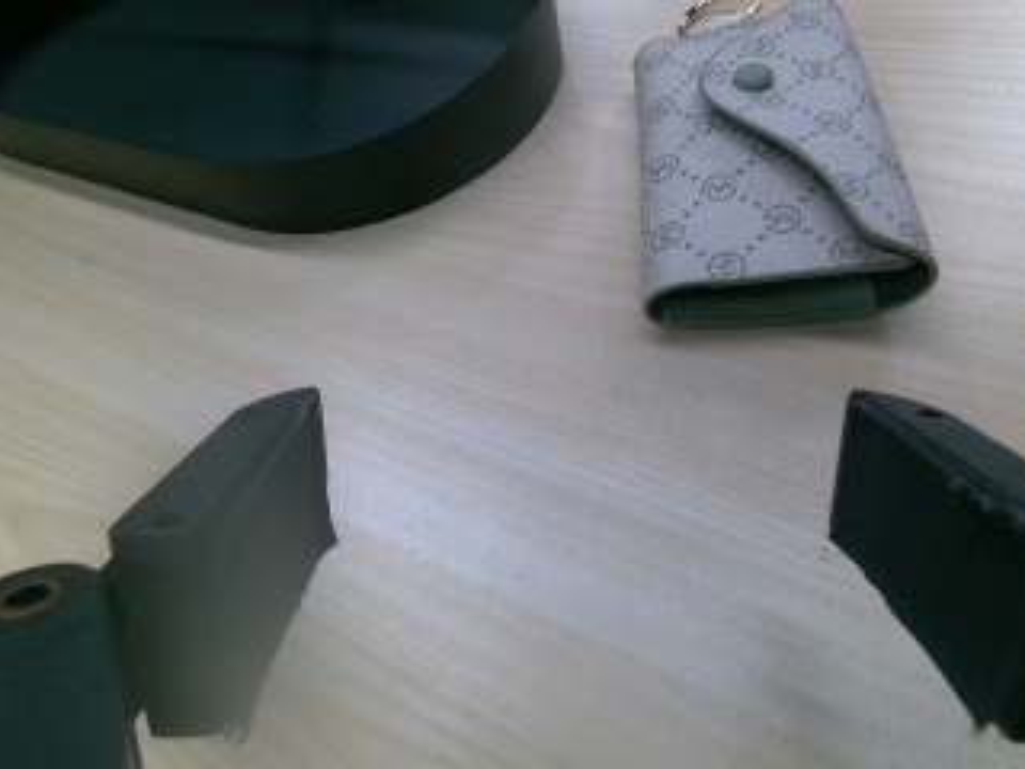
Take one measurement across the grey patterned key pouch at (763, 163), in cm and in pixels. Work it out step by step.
Physical size ≈ 6.0 cm
Endpoints: (645, 172), (895, 155)
Apparent size = sqrt((895 - 645)^2 + (172 - 155)^2) = 251 px
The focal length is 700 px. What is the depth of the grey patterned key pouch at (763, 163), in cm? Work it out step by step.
Depth = focal length * physical size / apparent size = 700 * 6.0 / 251 = 16.7 cm
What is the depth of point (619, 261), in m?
0.196
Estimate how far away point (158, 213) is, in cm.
25.1
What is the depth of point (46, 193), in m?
0.273
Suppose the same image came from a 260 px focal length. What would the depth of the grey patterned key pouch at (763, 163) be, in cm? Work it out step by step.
Depth = focal length * physical size / apparent size = 260 * 6.0 / 251 = 6.2 cm
